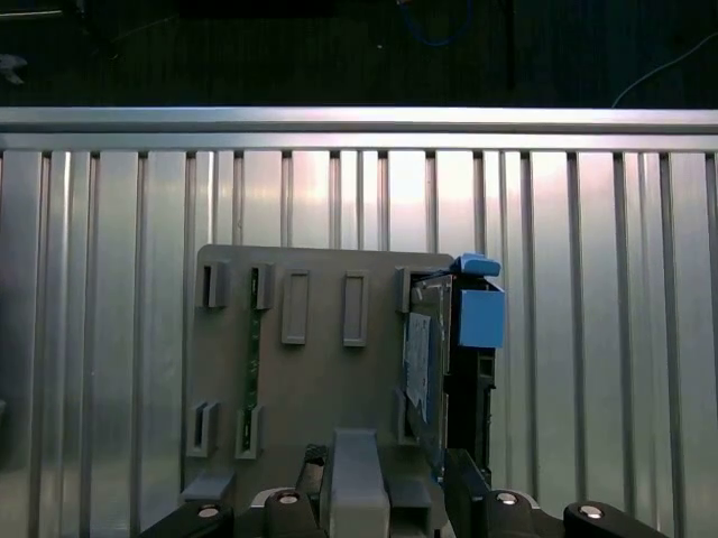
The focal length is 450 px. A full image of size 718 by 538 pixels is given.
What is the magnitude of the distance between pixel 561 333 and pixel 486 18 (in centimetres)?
115.9

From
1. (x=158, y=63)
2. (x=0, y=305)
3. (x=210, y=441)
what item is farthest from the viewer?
(x=158, y=63)

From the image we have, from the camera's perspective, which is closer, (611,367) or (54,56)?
(611,367)

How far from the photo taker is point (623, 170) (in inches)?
14.63

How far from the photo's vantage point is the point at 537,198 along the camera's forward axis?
36.8 cm

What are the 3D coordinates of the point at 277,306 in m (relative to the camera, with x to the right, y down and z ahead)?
(-0.064, 0.025, 0.349)

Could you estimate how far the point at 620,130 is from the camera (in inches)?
14.75

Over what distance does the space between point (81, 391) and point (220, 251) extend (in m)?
0.16

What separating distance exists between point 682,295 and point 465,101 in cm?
95.9

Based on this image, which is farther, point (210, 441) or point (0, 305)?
point (0, 305)

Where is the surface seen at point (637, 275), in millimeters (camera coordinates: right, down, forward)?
(231, 1, 365)

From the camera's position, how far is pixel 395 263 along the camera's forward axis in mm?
356

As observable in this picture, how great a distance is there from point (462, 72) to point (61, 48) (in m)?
1.09

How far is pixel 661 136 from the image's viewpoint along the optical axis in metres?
0.37

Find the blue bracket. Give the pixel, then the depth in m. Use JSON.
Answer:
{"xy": [479, 316], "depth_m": 0.203}

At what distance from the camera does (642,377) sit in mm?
361

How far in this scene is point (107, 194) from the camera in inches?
14.20

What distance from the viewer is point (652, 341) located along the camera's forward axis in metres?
0.36
